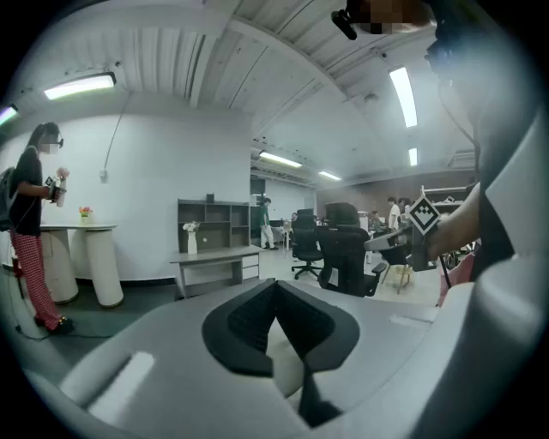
<question>depth of the desk at (x=214, y=255)
Use m. Just the number.</question>
<answer>1.30</answer>
<question>I want to know how far the surface at (x=355, y=122) is from the camera. Use m. Just the number.</question>
<answer>2.09</answer>
<question>How far does the camera sit from the surface at (x=225, y=123)? Use m. Just the number.</question>
<answer>1.69</answer>
<question>Give me the depth of the surface at (x=210, y=275). Use m. Just the number.</question>
<answer>1.55</answer>
<question>Is the surface at (x=332, y=234) farther from the camera than the surface at (x=172, y=202)? Return a boolean.</question>
<answer>False</answer>
